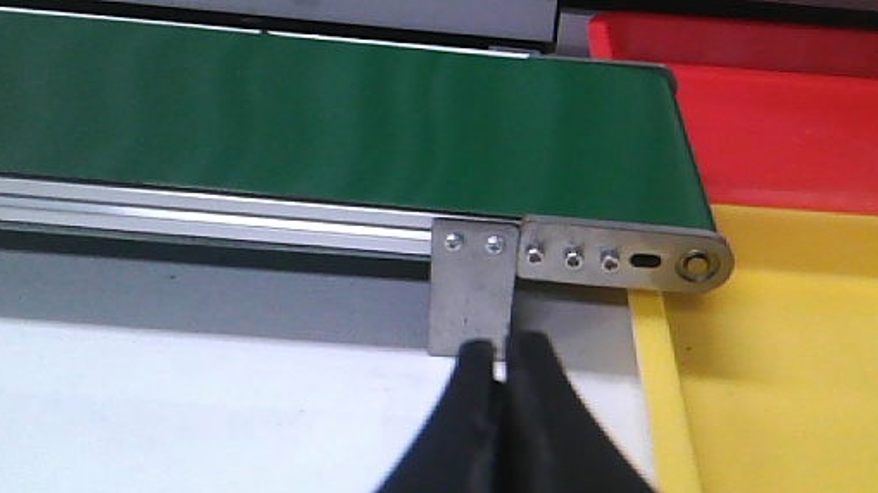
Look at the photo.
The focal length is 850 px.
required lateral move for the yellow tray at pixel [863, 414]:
right
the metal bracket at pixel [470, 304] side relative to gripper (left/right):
left
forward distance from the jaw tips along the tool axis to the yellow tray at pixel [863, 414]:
19 centimeters
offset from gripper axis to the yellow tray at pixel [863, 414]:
14 centimeters right; 14 centimeters down
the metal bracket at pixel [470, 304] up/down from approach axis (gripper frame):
10 centimeters down
